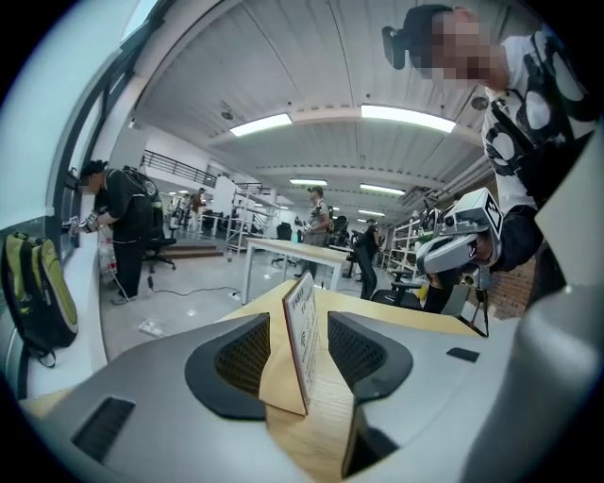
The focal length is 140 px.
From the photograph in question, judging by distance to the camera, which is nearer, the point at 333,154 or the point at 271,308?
the point at 271,308

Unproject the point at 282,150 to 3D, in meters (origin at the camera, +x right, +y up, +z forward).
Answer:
(-0.429, 2.299, 3.086)

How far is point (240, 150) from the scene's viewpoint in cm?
317.8

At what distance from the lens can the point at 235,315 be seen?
0.225 metres

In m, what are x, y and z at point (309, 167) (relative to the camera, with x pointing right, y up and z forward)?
(0.251, 2.214, 3.777)

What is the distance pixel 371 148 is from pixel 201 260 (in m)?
4.114

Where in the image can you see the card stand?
(303, 330)

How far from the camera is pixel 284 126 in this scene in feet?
7.296

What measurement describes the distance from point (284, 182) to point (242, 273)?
3.498 m

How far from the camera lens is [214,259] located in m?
2.838

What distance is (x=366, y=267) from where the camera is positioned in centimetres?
128.3

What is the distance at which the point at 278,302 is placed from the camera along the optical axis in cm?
31.6

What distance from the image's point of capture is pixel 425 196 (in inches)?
122.74

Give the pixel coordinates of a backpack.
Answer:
[37, 292]

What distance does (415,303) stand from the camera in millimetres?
1045

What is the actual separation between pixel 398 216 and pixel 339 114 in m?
4.580

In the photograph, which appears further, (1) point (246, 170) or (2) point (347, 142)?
(1) point (246, 170)

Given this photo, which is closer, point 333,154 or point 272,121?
point 272,121

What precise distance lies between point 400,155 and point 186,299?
418.7cm
